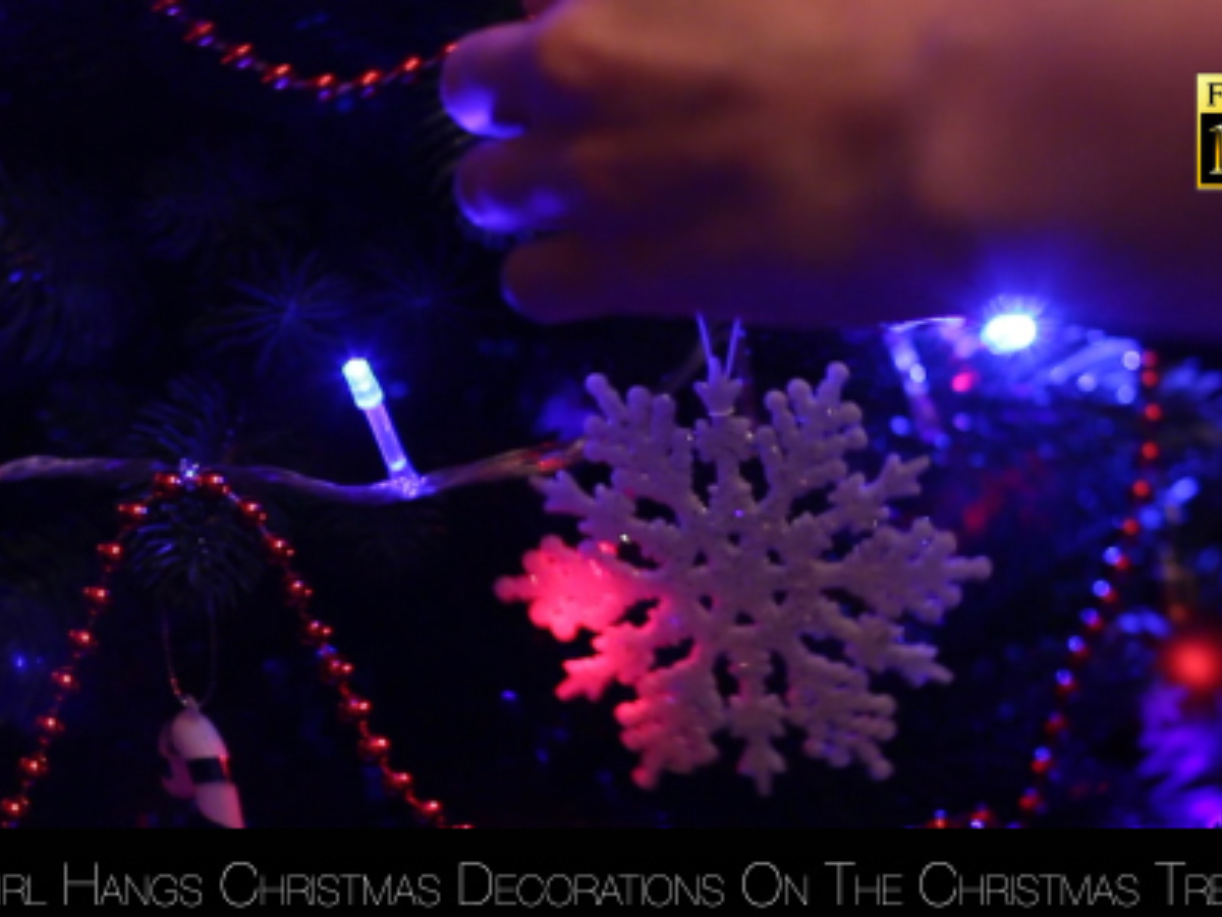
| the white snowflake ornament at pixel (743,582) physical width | 0.088 metres. |
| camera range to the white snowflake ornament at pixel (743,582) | 0.282 metres. |
